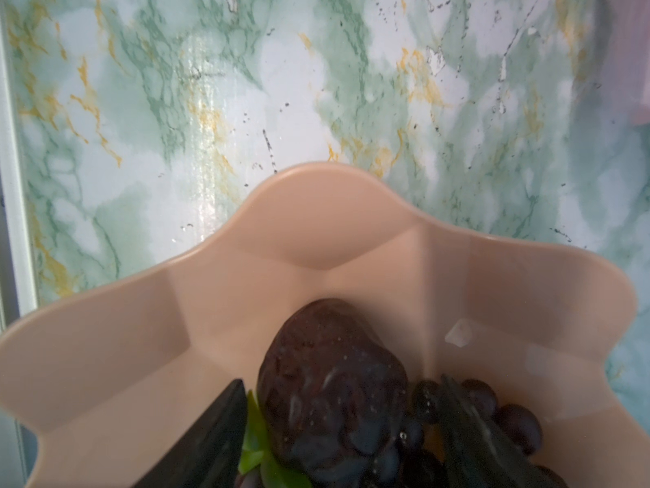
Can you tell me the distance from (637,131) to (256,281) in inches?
8.31

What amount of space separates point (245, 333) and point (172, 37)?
0.443ft

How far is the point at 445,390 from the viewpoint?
8.6 centimetres

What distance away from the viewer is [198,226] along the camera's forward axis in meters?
0.144

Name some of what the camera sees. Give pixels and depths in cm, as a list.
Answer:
- peach bowl (310,236): 9.5 cm

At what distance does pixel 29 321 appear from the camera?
79mm

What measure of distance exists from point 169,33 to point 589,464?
0.259m

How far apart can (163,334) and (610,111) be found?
0.238 metres

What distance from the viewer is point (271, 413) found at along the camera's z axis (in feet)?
0.319

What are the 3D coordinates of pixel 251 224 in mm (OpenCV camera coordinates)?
(-22, -6, 86)

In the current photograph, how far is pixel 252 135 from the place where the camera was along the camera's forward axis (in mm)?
137

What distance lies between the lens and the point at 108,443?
0.115 metres

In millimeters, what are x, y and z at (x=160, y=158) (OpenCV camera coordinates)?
(-81, -40, 139)

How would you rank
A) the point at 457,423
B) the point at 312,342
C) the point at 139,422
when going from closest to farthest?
the point at 457,423 → the point at 312,342 → the point at 139,422

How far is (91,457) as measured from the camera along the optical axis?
11.2 cm

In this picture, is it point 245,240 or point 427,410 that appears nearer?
point 245,240

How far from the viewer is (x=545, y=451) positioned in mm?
121

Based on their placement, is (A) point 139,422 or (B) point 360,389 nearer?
(B) point 360,389
